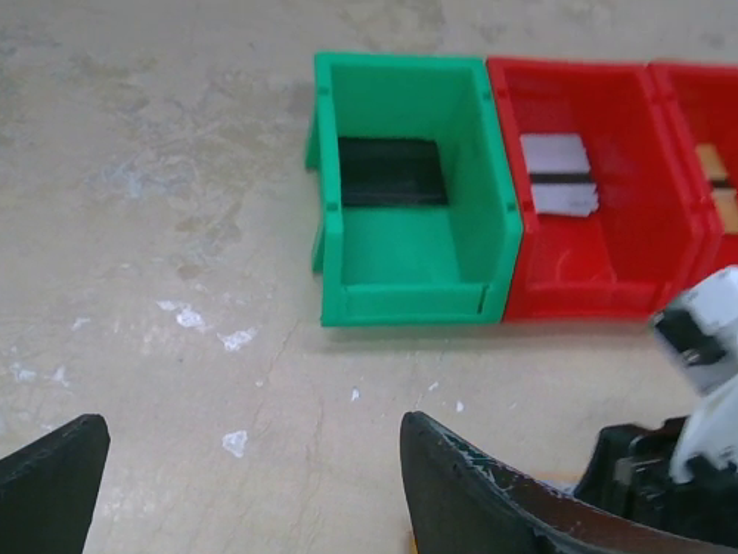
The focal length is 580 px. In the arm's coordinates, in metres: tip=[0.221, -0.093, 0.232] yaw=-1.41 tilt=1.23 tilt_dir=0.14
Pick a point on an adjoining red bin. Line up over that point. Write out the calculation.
Adjoining red bin: pixel (616, 263)
Going straight down, the gripper lands at: (247, 512)
Error right in the picture ≈ 0.271 m
Error up in the picture ≈ 0.178 m
Picture right, in the arm's axes = (cos(yaw), sin(yaw)) = (cos(-1.41), sin(-1.41)) = (0.160, -0.987)
Picture up, in the arm's axes = (-sin(yaw), cos(yaw)) = (0.987, 0.160)
Move = error right × picture right + error up × picture up = 0.271 × (0.160, -0.987) + 0.178 × (0.987, 0.160) = (0.219, -0.239) m
Goal = tip + move = (0.221, -0.093) + (0.219, -0.239) = (0.440, -0.332) m
Length of the move = √(0.219² + (-0.239)²) = 0.324 m
Lined up before the move (within 0.02 m)? 0.324 ≥ 0.02, so no
